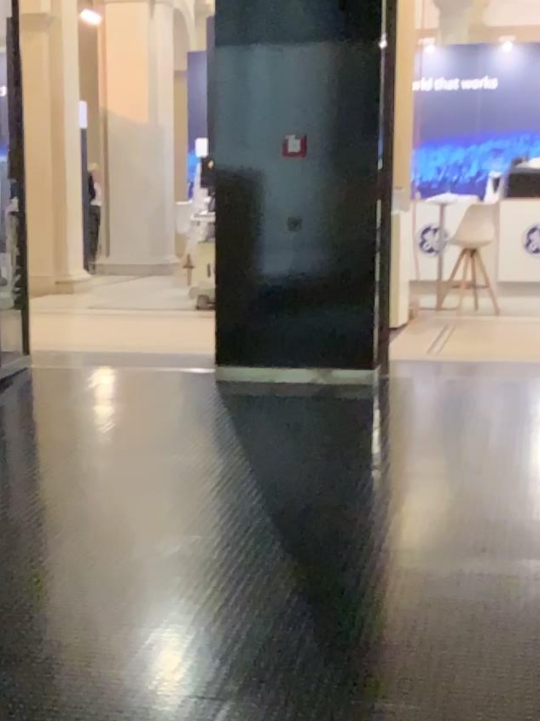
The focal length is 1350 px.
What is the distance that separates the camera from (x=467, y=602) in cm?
458

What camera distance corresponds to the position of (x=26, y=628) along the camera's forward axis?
4.34 metres

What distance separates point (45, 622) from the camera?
438 cm

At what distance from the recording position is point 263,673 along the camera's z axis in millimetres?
3988
